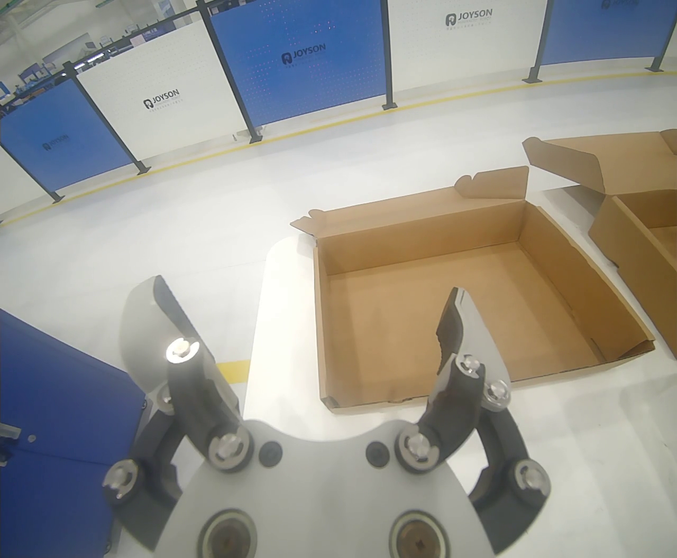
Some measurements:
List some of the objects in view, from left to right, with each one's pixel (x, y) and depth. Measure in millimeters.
1. white partition panel: [172, 91], 2526 mm
2. blue partition panel: [286, 58], 2344 mm
3. open cardboard box: [386, 271], 402 mm
4. white partition panel: [433, 42], 2246 mm

